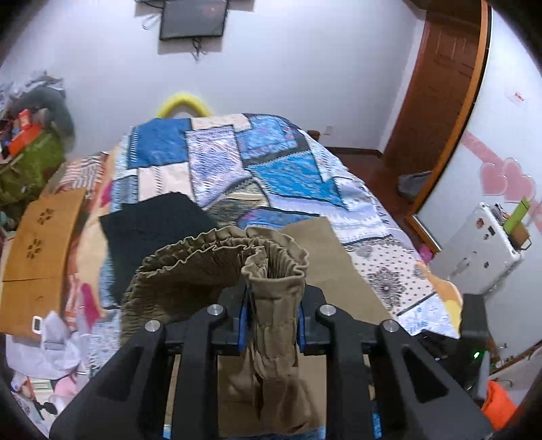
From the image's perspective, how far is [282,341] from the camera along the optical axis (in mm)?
86

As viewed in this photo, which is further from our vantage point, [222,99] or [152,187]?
[222,99]

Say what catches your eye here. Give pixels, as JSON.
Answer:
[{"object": "bunched elastic waistband", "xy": [271, 270]}]

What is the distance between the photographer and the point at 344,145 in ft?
6.559

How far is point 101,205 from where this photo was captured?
434 millimetres

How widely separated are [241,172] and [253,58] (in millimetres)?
1106

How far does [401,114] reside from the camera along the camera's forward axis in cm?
172.1

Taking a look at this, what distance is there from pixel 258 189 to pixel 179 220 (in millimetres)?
197

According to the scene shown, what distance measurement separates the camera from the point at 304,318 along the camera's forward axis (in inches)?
3.05

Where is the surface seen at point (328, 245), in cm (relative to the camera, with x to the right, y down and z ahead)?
(10.8, 5.2, 38.4)

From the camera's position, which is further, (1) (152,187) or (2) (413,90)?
(2) (413,90)

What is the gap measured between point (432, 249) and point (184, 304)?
1576 mm

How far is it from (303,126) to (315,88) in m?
0.359

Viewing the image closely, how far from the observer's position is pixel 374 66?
54.26 inches

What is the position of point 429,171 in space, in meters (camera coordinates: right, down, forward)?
(1.407, -0.421, 1.441)

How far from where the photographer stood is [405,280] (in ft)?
1.273

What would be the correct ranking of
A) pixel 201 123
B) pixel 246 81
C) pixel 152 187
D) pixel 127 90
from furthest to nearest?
pixel 246 81, pixel 127 90, pixel 201 123, pixel 152 187

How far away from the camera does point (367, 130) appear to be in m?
1.947
